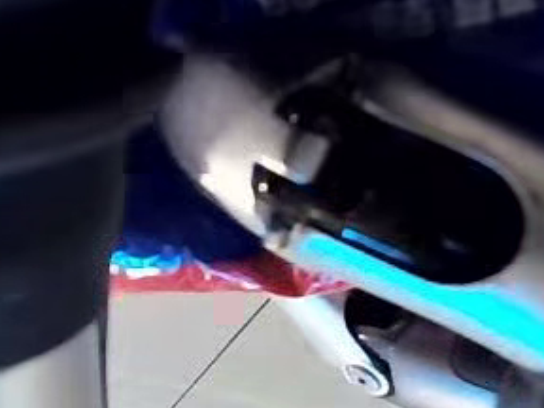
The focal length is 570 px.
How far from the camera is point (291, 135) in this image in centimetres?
7.4

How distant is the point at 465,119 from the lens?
0.072 m

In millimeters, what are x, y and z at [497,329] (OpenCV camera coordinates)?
(28, 16, 73)

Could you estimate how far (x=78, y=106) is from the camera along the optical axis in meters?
0.054

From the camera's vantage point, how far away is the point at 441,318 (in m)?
0.076

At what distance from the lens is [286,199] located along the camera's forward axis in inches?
2.91

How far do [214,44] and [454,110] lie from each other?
3.2 centimetres

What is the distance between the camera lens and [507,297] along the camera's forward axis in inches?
2.81

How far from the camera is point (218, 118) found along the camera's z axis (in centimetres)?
7.7

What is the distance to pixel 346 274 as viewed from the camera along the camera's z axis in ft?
0.243

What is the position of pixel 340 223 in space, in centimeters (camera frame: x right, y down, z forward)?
(0.9, 0.3, 7.3)

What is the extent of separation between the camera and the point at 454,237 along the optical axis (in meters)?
0.072

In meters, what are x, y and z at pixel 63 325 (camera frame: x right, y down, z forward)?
(-0.023, 0.013, 0.061)
